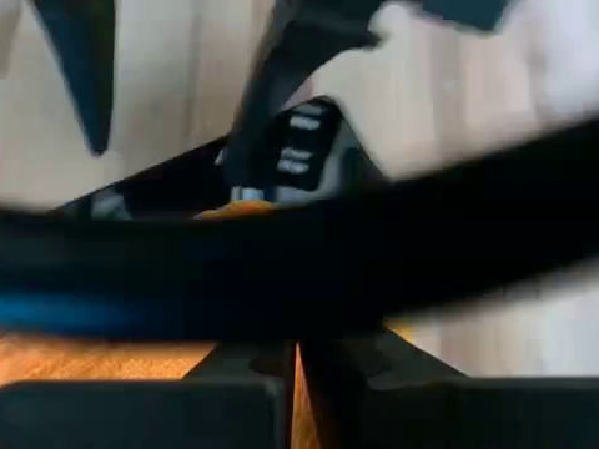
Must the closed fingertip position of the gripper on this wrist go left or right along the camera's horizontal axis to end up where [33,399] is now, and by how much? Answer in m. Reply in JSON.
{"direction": "left", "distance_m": 0.022}

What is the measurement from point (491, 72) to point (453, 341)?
0.521 ft

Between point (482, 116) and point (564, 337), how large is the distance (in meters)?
0.128

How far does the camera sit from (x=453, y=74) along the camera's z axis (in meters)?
0.242

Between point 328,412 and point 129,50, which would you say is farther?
point 129,50

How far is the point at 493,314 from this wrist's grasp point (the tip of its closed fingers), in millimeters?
148

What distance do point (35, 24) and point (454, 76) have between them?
22.1 centimetres

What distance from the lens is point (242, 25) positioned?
20.6 cm

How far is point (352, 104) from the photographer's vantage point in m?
0.217

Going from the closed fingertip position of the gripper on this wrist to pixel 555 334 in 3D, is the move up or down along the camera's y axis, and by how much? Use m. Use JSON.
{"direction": "down", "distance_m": 0.040}

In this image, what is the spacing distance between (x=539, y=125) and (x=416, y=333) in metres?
0.151

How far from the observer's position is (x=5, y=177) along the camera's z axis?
156 mm

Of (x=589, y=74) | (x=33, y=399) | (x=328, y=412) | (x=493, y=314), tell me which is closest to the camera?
(x=33, y=399)

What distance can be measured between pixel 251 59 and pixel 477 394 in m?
0.199

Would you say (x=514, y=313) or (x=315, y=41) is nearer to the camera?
(x=315, y=41)

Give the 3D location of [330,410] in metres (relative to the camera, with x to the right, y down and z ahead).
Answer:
(0.006, 0.035, 0.076)

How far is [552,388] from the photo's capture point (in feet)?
0.119

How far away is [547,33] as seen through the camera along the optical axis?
27.2 cm

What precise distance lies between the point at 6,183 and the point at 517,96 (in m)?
0.275

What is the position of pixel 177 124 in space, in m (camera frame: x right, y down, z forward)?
(-0.057, -0.047, 0.185)

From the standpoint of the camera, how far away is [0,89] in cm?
16.2

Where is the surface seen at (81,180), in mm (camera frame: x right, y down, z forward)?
(-94, -19, 166)

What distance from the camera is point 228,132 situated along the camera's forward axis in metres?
0.188

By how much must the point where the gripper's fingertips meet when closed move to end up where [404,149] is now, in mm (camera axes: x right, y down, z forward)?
(55, -59, 112)

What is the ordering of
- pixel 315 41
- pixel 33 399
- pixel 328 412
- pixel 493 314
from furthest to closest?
pixel 493 314, pixel 315 41, pixel 328 412, pixel 33 399

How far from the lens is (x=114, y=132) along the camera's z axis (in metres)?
0.175

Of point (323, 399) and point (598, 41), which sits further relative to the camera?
point (598, 41)
